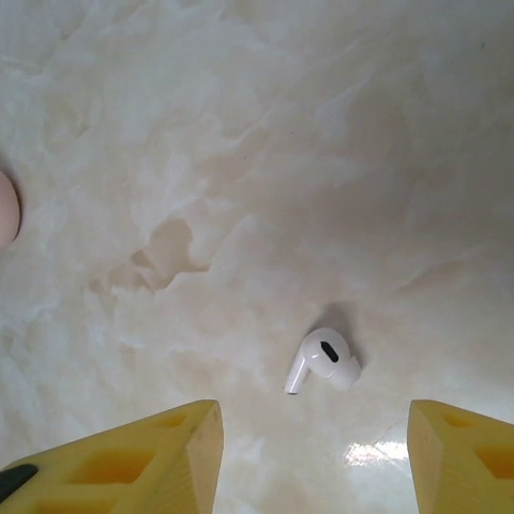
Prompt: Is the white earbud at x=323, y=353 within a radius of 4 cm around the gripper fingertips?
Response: no

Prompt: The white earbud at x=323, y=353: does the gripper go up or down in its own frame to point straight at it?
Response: down

